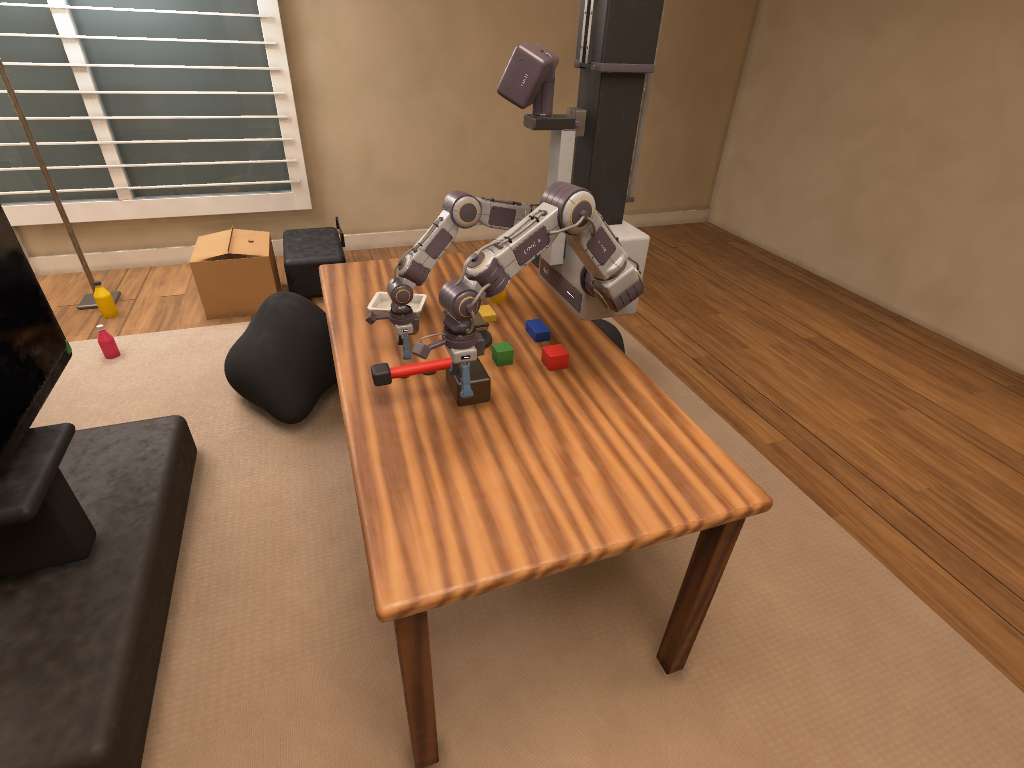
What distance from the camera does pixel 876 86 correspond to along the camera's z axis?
3603 millimetres

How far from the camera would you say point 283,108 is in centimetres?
359.0

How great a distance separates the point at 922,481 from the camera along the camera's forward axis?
7.563 feet

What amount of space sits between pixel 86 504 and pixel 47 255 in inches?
114.54

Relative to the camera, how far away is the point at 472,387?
4.434 ft

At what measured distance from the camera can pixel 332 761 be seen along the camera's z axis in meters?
1.333

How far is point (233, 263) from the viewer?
3114 millimetres

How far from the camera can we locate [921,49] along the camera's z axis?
3.314 meters

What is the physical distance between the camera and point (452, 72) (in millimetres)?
3881

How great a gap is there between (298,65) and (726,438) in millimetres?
3544

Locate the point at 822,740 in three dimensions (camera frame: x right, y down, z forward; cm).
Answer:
(82.4, 94.6, 141.9)

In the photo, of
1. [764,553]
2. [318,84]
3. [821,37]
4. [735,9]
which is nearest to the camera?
[764,553]

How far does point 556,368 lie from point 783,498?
4.113 feet

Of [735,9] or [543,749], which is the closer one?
[543,749]

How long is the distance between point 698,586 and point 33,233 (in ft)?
14.835

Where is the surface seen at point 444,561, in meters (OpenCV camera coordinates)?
(-0.124, 0.326, 0.983)

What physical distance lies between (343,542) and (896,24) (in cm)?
446.3

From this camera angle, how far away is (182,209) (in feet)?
12.159

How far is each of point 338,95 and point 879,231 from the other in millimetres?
3893

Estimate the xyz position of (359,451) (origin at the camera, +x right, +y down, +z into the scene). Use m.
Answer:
(-0.348, 0.154, 1.221)

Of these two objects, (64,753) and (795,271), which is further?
(795,271)

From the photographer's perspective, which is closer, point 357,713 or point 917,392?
point 357,713

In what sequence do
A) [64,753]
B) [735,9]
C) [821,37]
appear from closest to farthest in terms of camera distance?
[64,753], [821,37], [735,9]
